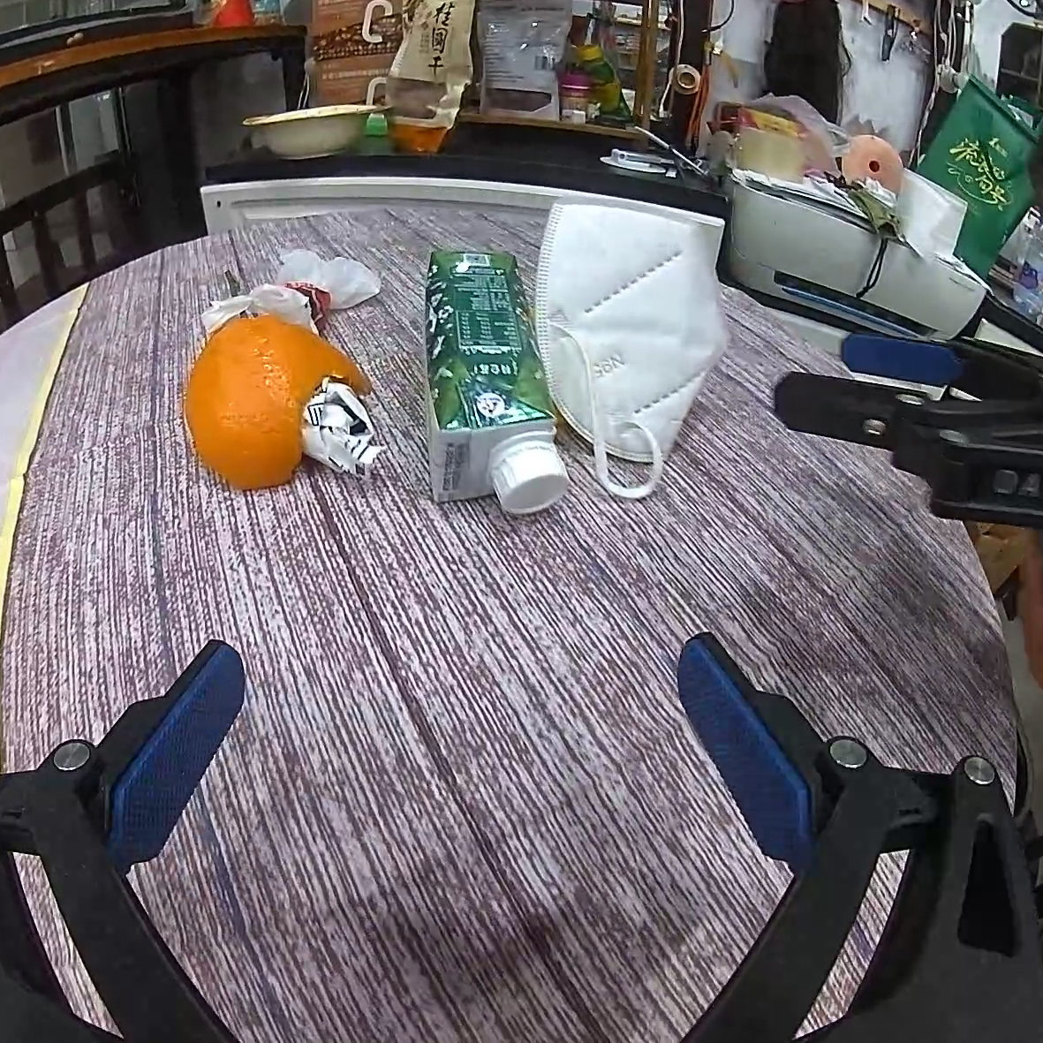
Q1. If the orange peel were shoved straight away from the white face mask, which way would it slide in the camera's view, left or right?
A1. Left

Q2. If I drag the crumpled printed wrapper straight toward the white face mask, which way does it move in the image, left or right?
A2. Right

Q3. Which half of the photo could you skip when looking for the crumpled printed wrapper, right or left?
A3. Right

